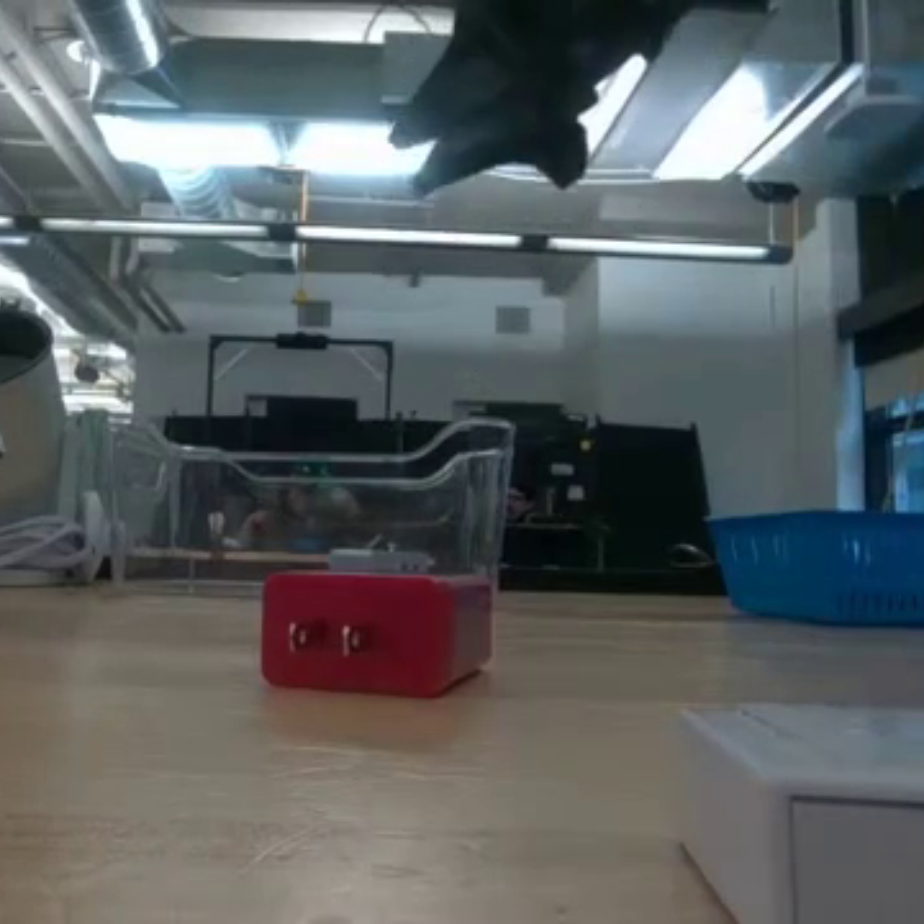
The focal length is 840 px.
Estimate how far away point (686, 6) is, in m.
0.419
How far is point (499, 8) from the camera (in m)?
0.384
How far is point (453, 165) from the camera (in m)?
0.468
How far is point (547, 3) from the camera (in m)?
0.350
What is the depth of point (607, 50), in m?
0.416
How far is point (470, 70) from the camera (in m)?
0.407
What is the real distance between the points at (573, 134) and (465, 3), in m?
0.115
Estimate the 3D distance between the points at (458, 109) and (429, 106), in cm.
1.6
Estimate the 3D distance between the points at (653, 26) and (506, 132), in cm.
8.8
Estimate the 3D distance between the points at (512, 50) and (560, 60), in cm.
7.9
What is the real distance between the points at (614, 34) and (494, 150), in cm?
8.3
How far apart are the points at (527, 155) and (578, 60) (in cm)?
6.2
